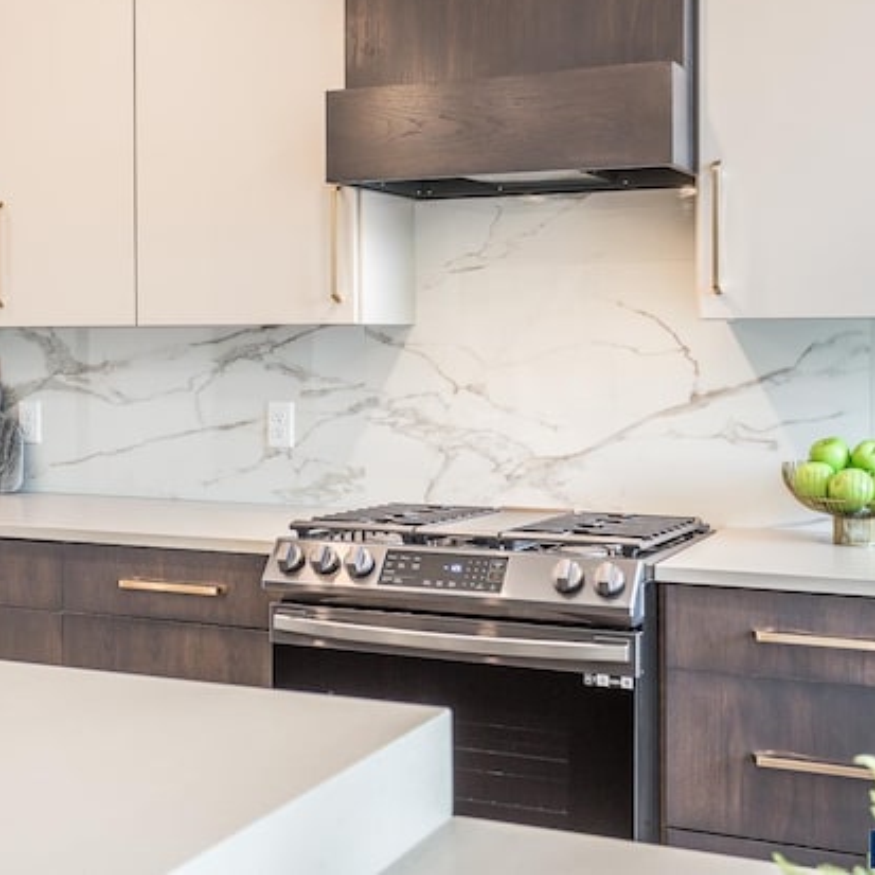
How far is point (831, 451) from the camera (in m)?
2.938
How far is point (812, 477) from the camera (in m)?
2.902
